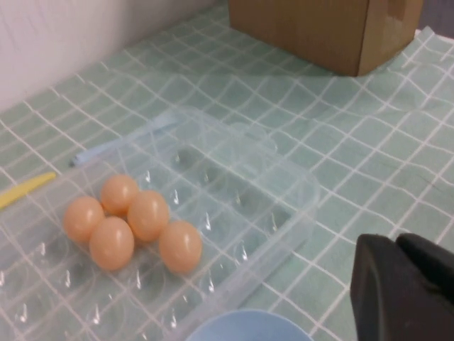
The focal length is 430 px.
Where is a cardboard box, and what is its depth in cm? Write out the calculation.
Pixel: (318, 29)
Edges: (255, 38), (413, 38)
Size in the image = 413 - 255 = 158 px
Physical size ≈ 26.3 cm
Depth = focal length · physical size / size in the image = 430 · 26.3 / 158 = 71.6 cm
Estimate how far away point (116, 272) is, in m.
0.438
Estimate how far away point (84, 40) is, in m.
0.743
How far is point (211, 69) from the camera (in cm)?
72.4
